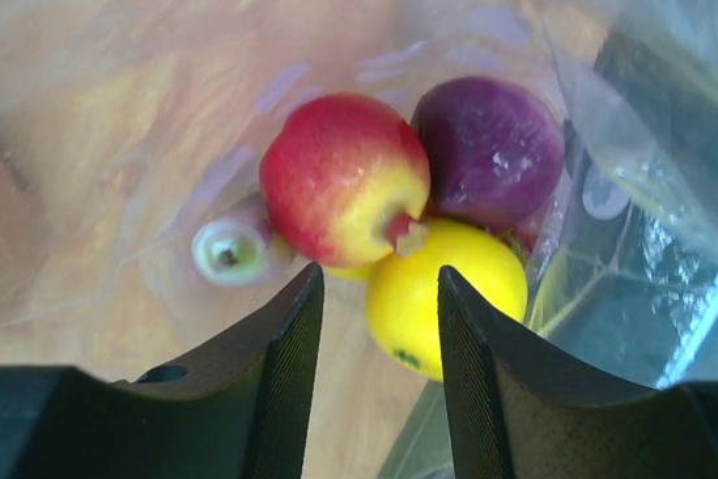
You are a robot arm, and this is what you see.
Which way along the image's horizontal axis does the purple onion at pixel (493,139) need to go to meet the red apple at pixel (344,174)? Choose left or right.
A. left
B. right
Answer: A
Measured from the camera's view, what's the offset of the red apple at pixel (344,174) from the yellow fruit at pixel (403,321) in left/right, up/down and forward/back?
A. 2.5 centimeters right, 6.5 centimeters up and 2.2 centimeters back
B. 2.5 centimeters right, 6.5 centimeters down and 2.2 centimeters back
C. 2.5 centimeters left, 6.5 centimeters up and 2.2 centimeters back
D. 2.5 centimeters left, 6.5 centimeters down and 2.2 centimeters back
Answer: C
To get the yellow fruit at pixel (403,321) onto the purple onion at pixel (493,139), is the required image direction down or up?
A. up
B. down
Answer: A
